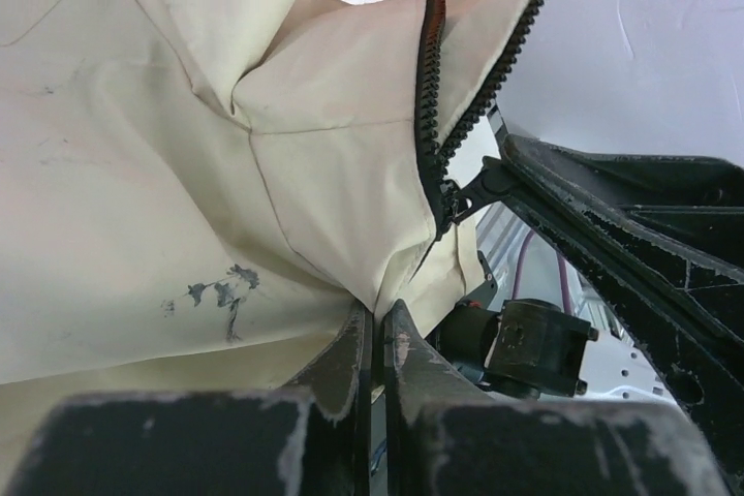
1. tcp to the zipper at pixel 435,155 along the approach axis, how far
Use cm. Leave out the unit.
1.6
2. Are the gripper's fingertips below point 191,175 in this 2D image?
yes
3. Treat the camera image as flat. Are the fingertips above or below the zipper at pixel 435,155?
below
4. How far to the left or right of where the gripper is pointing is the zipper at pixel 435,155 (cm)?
1.5 right
